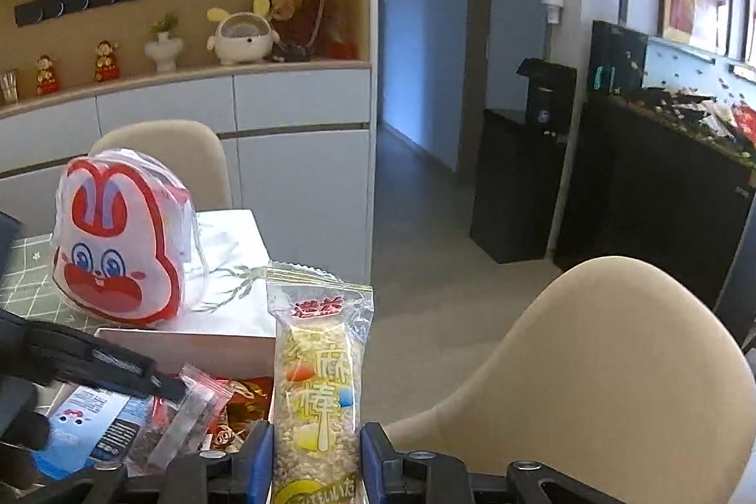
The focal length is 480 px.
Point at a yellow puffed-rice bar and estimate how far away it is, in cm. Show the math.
Location: (319, 399)
Edges: (271, 414), (359, 416)
Size in the image = sqrt((359 - 271)^2 + (416 - 414)^2) = 88 px
Real size ≈ 2.6 cm
Distance from the camera = focal length * real size / size in the image = 480 * 2.6 / 88 = 14.2 cm
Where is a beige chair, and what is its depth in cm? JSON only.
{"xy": [598, 387], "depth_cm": 48.0}
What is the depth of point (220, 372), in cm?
47.0
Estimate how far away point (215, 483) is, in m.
0.092
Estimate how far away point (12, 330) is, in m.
0.210
